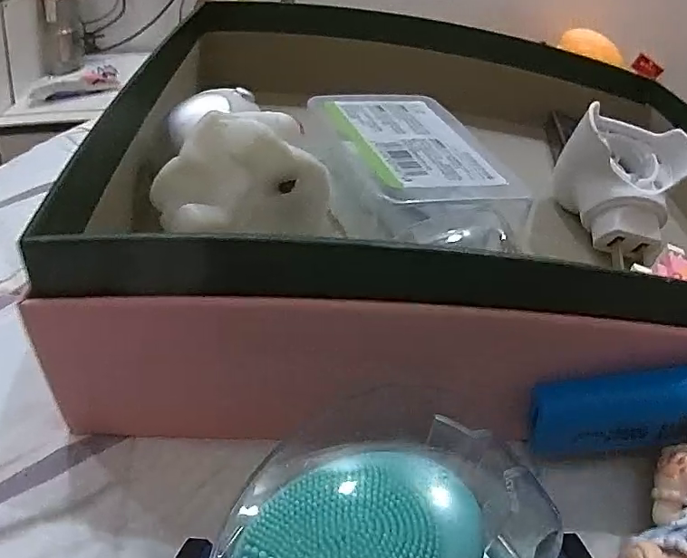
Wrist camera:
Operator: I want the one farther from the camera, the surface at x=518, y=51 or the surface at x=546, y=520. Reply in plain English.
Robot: Between the surface at x=518, y=51 and the surface at x=546, y=520, the more distant from the lens is the surface at x=518, y=51.
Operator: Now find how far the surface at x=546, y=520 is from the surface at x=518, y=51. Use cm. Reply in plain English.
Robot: Going straight from the surface at x=518, y=51 to the surface at x=546, y=520 covers 27.8 cm.
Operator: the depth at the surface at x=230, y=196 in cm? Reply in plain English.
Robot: The distance from the camera to the surface at x=230, y=196 is 15.6 cm.
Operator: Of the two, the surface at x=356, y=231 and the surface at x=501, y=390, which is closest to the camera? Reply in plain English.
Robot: Between the surface at x=356, y=231 and the surface at x=501, y=390, the one more in the foreground is the surface at x=501, y=390.
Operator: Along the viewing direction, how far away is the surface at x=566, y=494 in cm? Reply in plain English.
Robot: Looking through the camera, the surface at x=566, y=494 is about 13.1 cm away.
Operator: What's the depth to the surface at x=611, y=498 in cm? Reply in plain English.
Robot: The surface at x=611, y=498 appears at a camera distance of 13.1 cm.
